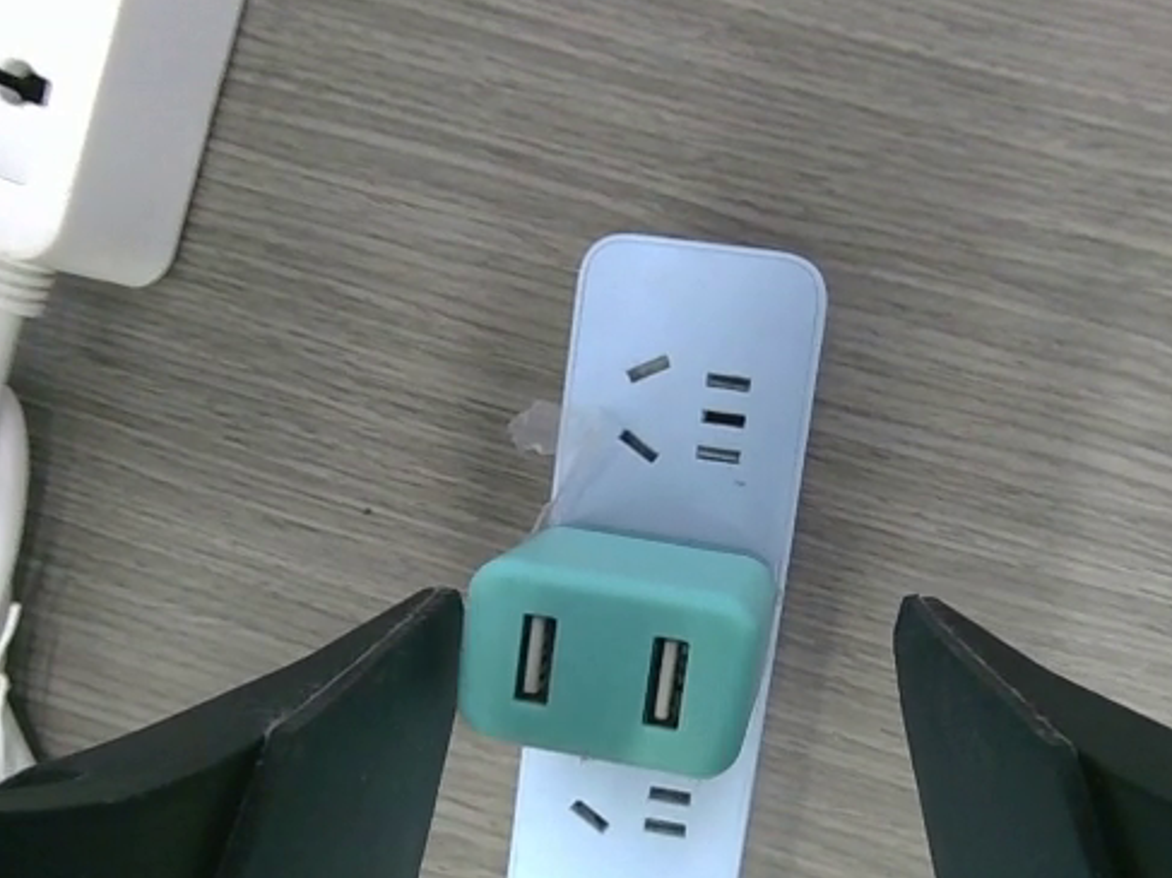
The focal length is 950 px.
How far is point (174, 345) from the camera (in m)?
0.204
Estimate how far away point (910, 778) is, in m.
0.197
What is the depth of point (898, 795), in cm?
19.7
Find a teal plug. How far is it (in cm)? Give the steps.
Position in the image: (617, 645)
Edges: (464, 617), (762, 674)
Apparent size = √((762 − 464)² + (674 − 617)²) = 303 px
True size ≈ 4.1 cm
Depth = focal length × true size / apparent size = 950 × 4.1 / 303 = 12.9 cm
